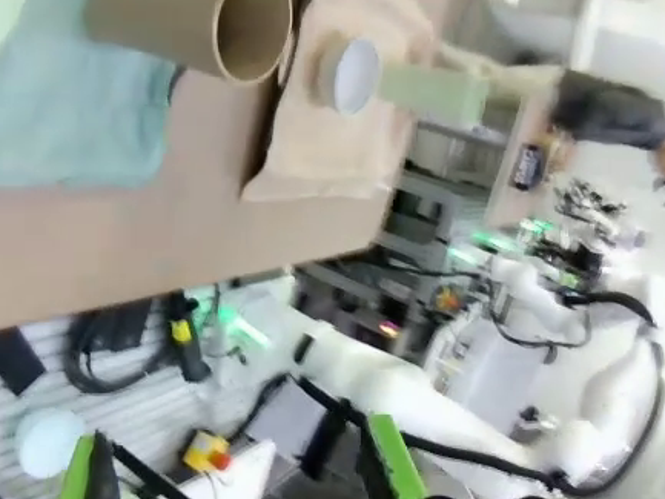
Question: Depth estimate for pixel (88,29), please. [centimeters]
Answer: The depth is 41.4cm.

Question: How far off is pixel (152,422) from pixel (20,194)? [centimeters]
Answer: Straight line: 65.6cm.

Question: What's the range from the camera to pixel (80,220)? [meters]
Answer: Estimated at 0.497m.

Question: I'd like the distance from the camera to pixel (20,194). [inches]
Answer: I'd say 16.9in.

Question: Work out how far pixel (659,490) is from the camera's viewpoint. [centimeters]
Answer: The depth is 350.1cm.

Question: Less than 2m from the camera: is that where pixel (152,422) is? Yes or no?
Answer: yes

